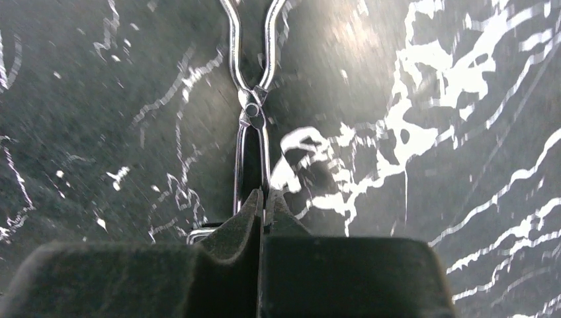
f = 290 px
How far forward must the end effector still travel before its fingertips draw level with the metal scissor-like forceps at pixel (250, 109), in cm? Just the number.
2.2
